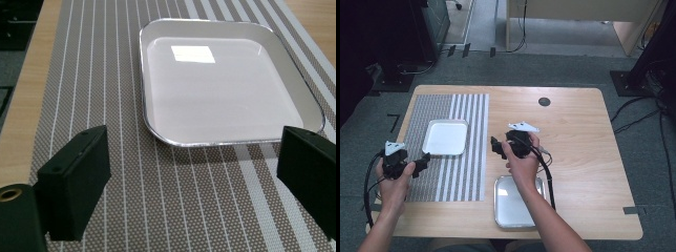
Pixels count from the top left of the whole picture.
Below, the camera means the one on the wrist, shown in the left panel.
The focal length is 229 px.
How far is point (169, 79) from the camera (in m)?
0.22
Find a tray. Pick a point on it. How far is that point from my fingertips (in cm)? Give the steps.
Where the fingertips would meet: at (193, 141), depth ~ 11.4 cm
Tray: at (224, 79), depth ~ 22.6 cm
Ahead = object depth - fingertip depth = 22.6 - 11.4 = 11.2 cm
Right of the fingertips ~ 4.0 cm
Down from the fingertips ~ -5.4 cm
Distance = sqrt(ahead**2 + right**2 + down**2) = sqrt(11.2**2 + 4.0**2 + (-5.4)**2) = 13.1 cm
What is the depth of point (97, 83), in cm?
20.5
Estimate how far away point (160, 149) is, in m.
0.18
